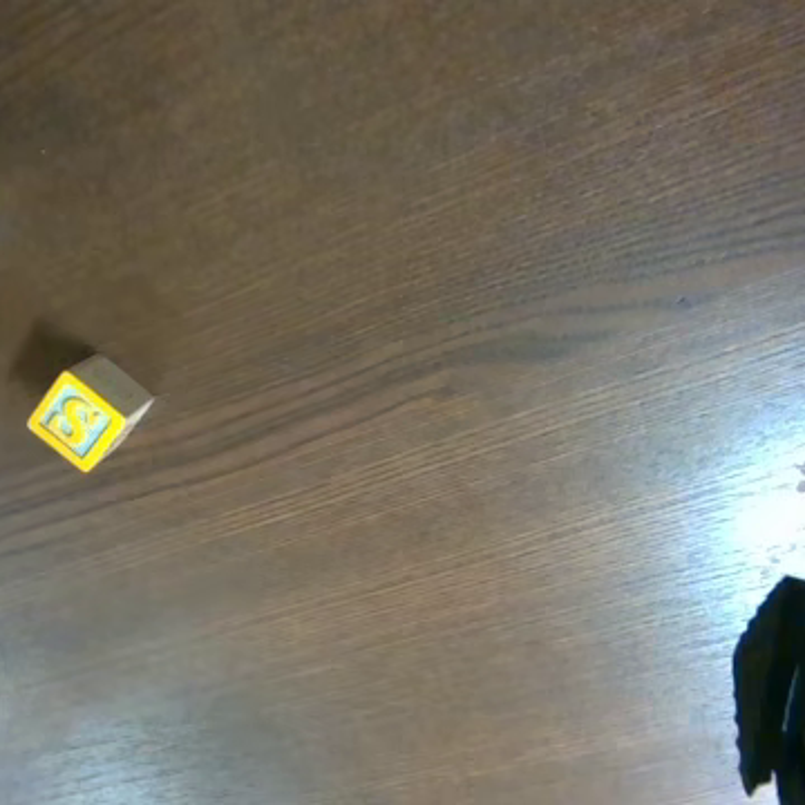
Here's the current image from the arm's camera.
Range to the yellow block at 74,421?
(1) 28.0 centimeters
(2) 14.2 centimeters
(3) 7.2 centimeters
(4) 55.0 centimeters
1
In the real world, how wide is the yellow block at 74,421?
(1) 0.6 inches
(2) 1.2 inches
2
